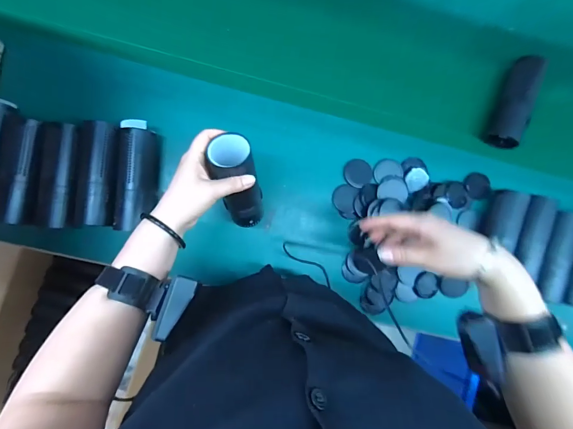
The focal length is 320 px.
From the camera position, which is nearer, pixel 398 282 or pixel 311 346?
pixel 311 346

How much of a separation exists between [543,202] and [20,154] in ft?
2.835

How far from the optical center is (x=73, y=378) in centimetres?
28.3

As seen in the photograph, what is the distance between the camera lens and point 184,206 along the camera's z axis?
1.201 ft

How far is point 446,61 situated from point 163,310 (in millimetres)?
816

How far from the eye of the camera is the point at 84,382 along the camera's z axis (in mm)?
285

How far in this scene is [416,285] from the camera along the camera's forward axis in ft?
1.886

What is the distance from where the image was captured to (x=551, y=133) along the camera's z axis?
883 mm

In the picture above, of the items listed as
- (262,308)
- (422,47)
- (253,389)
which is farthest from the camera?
(422,47)

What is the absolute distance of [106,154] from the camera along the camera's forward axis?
50.9cm

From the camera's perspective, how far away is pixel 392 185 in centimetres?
57.7

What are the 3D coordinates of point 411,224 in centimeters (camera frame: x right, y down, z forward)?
(14.3, 1.1, 36.8)

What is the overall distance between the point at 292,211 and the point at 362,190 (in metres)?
0.129

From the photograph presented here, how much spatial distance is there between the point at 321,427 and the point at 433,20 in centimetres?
87.2

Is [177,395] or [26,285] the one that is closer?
[177,395]

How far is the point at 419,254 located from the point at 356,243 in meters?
0.224

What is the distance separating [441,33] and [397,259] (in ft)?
2.154

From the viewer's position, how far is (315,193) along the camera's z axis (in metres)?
0.580

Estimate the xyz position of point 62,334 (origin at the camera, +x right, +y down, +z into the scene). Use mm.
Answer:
(-214, 115, 308)

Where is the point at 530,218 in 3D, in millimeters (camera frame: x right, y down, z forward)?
(426, 7, 563)

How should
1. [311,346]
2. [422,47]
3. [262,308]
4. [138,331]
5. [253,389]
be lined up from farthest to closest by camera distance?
[422,47], [138,331], [262,308], [311,346], [253,389]

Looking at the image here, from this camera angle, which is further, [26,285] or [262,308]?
[26,285]

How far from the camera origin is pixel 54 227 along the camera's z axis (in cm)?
49.6
